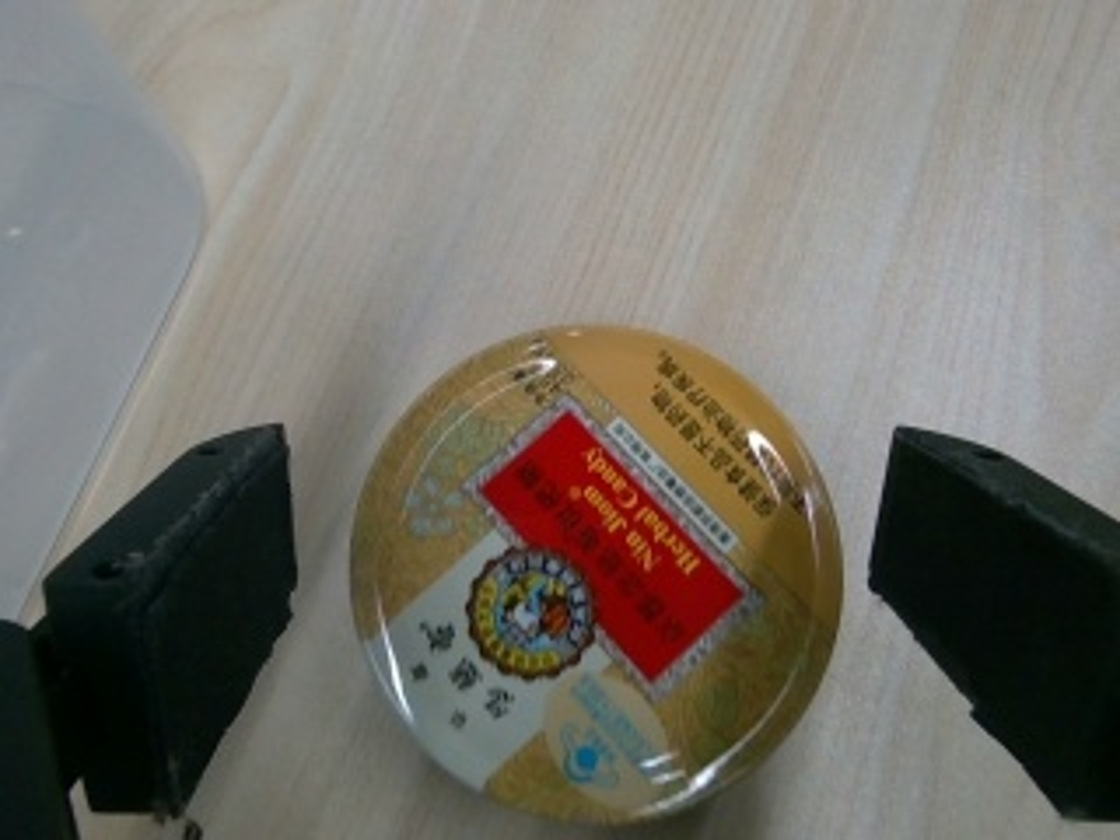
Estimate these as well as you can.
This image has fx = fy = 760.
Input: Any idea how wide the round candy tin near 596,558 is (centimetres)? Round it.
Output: 7 cm
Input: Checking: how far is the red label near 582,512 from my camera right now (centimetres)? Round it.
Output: 11 cm
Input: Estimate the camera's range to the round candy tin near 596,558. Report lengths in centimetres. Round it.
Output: 11 cm
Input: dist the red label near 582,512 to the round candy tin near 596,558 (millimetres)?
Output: 7 mm
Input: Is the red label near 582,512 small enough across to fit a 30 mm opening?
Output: yes
